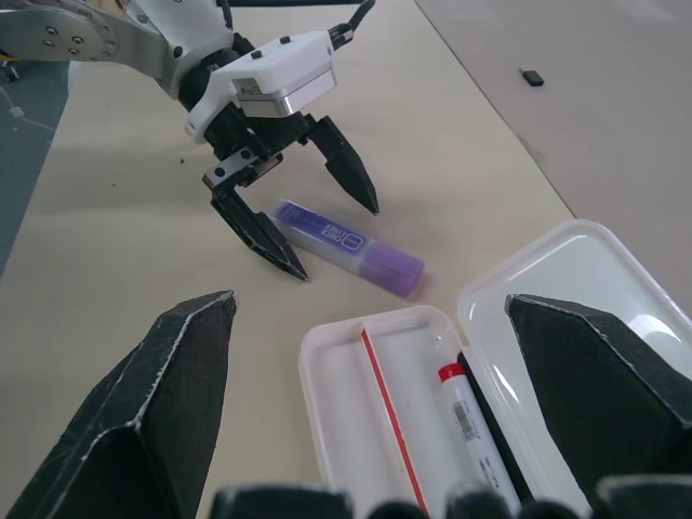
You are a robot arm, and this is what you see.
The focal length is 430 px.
Could you tell me the width of the purple marker located at 351,251? Use a full sentence.
Answer: Measured across, the purple marker located at 351,251 comes to 2.5 cm.
What size is the purple marker located at 351,251 along its longest edge? Use a full sentence.
Answer: The object referred to as the purple marker located at 351,251 is roughly 11.2 cm long.
Quick one: depth of the purple marker located at 351,251? Use a full sentence.
Answer: From the viewpoint of this photo, the purple marker located at 351,251 is 28.4 cm away.
